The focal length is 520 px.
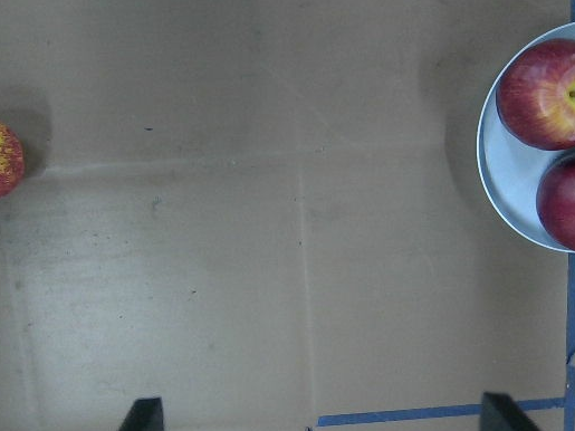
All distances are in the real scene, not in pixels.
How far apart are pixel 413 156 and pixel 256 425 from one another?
276mm

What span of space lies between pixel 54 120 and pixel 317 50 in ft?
0.73

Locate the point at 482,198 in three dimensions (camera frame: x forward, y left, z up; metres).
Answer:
(0.441, -0.165, 0.015)

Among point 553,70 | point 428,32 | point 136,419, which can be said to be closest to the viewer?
point 136,419

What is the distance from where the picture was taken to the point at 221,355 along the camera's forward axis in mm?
456

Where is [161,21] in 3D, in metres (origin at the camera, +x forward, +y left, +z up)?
(0.413, 0.100, 0.154)

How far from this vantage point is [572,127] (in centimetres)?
36.2

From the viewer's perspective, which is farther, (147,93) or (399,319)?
(399,319)

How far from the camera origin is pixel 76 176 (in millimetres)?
430

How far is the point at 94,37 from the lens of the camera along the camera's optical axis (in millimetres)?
414

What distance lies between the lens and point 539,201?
418mm

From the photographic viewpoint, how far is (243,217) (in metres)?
0.44

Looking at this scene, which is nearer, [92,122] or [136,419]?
[136,419]

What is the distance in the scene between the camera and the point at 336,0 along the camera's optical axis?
16.31 inches

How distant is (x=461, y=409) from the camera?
1.542 ft

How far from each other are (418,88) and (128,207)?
258 millimetres

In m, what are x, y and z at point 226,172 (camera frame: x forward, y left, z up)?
(0.432, 0.051, 0.036)

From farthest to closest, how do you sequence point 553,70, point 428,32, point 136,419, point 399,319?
point 399,319, point 428,32, point 553,70, point 136,419

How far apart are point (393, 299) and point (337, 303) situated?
49mm

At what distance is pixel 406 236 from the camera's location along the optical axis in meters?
0.45

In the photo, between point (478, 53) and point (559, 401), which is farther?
point (559, 401)

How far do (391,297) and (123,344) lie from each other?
238mm

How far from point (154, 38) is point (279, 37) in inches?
3.93
